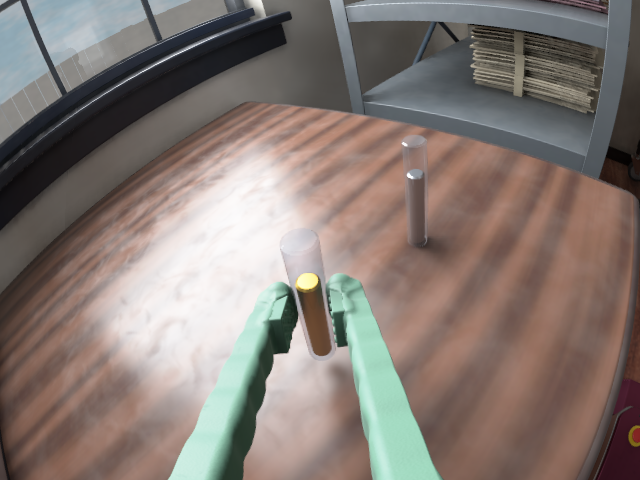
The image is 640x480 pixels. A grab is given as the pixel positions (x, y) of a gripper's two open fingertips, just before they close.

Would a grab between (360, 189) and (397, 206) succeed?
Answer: No

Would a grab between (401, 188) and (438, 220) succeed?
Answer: Yes

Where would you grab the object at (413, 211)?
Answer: [[394, 204], [441, 203]]

